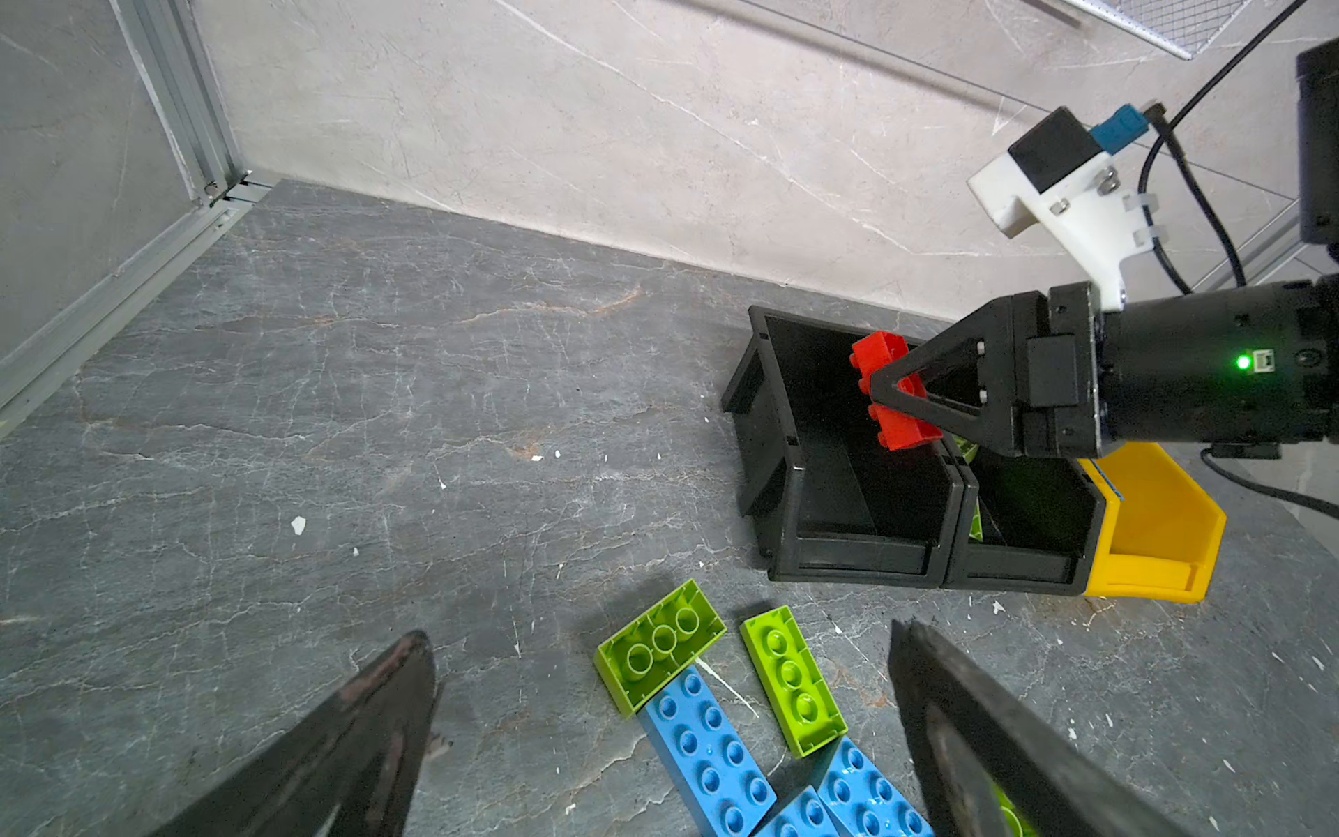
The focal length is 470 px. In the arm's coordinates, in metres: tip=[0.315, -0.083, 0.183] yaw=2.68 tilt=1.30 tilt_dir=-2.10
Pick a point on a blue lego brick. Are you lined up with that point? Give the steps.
Blue lego brick: pixel (727, 794)
Where the gripper would land if lowered straight down: (571, 815)
Gap right in the image ≈ 0.068 m
Gap up in the image ≈ 0.006 m
Image right, in the arm's axes = (cos(yaw), sin(yaw)) = (cos(2.68), sin(2.68)) = (-0.895, 0.445)
Image up, in the arm's axes = (-sin(yaw), cos(yaw)) = (-0.445, -0.895)
Move = gap right × image right + gap up × image up = 0.068 × (-0.895, 0.445) + 0.006 × (-0.445, -0.895) = (-0.064, 0.025) m
New position = tip + move = (0.315, -0.083) + (-0.064, 0.025) = (0.251, -0.058) m
Distance to move = √((-0.064)² + 0.025²) = 0.069 m
Lined up (within 0.02 m)? 0.069 ≥ 0.02, so no
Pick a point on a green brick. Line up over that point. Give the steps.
Green brick: pixel (806, 710)
Where the gripper would land if lowered straight down: (571, 815)
Gap right in the image ≈ 0.119 m
Gap up in the image ≈ 0.042 m
Image right, in the arm's axes = (cos(yaw), sin(yaw)) = (cos(2.68), sin(2.68)) = (-0.895, 0.445)
Image up, in the arm's axes = (-sin(yaw), cos(yaw)) = (-0.445, -0.895)
Move = gap right × image right + gap up × image up = 0.119 × (-0.895, 0.445) + 0.042 × (-0.445, -0.895) = (-0.125, 0.015) m
New position = tip + move = (0.315, -0.083) + (-0.125, 0.015) = (0.190, -0.068) m
Distance to move = √((-0.125)² + 0.015²) = 0.126 m
Lined up already (within 0.02 m)? 0.126 ≥ 0.02, so no
